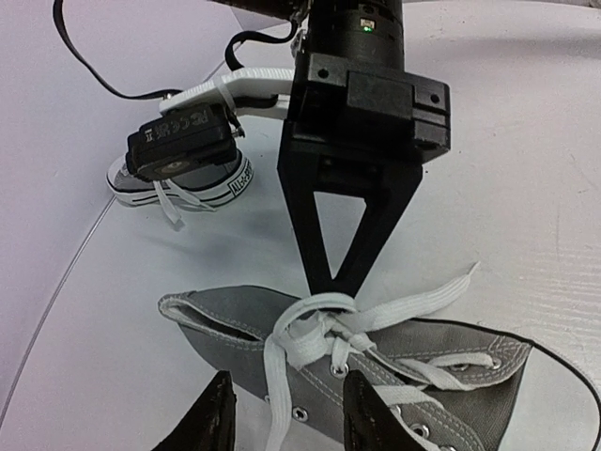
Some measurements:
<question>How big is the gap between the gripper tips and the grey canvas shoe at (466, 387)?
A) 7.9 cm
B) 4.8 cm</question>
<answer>A</answer>
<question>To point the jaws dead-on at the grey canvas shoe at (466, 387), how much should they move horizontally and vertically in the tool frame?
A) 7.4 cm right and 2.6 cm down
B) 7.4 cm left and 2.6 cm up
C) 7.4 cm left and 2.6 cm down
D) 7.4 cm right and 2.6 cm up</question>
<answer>A</answer>
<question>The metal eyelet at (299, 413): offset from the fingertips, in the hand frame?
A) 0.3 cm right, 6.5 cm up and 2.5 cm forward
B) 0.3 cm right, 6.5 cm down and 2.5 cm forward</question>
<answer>B</answer>
